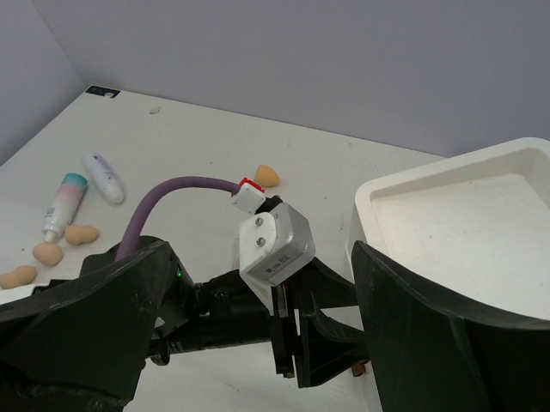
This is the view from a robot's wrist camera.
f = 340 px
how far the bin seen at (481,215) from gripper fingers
Approx. 268 millimetres

